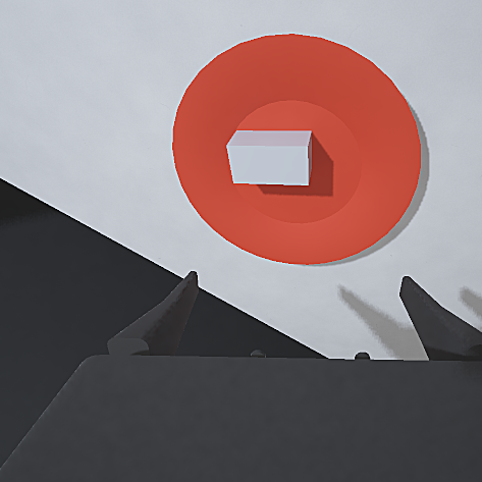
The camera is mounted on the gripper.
Operator: Is the plate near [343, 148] positioned less than 9 inches from the arm's fingertips? Reply YES or NO.
Robot: YES.
Operator: What's the hand-relative offset to the block?
Robot: Left by 1 inch, up by 2 inches, forward by 3 inches.
Operator: Quick one: gripper-relative move to pixel [207, 208], all three components?
Robot: Left by 3 inches, up by 0 inches, forward by 5 inches.
Operator: What left-right and up-down translation of the end effector aligns it with pixel [274, 0], leaving depth alone?
Robot: Left by 1 inch, up by 6 inches.
Operator: Relative to the gripper, is pixel [384, 180] on the left? Reply YES or NO.
Robot: NO.
Operator: What's the remaining forward stroke to pixel [274, 0]?
Robot: ~3 inches.
Operator: How far ahead of the fingertips is pixel [384, 180], measured along the gripper's pointing direction?
Robot: ~3 inches.
